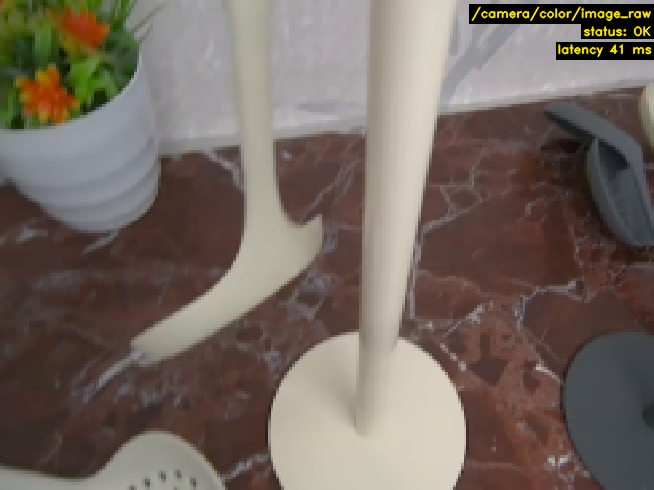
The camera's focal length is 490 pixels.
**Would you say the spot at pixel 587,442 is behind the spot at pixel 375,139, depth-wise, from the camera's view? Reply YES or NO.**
YES.

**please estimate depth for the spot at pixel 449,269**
16 in.

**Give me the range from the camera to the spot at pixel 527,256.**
17 in.

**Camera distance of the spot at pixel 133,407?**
14 in.

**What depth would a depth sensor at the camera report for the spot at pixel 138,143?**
15 in.

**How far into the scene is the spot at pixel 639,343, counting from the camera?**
15 in.

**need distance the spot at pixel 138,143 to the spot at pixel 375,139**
11 in.

